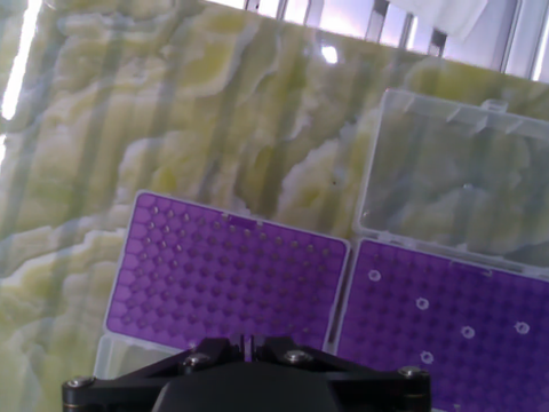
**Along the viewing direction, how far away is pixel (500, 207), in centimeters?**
33 centimeters

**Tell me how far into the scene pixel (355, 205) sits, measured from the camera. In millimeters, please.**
329 millimeters

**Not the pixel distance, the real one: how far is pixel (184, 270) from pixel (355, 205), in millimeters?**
116 millimeters

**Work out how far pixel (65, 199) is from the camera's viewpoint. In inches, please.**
13 inches

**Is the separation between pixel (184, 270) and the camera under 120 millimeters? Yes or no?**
no

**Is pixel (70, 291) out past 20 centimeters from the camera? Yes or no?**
yes

